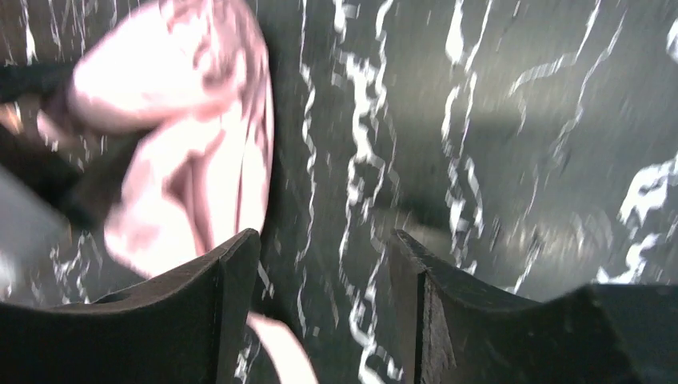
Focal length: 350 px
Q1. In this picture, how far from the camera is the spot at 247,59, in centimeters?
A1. 20.0 centimeters.

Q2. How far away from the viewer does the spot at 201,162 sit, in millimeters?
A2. 211 millimeters.

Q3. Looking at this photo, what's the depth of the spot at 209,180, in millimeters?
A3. 214 millimeters.

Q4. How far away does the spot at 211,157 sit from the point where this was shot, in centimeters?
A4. 21.2 centimeters.

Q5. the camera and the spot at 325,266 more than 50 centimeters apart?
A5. Nope.

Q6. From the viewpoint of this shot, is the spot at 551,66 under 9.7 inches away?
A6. Yep.

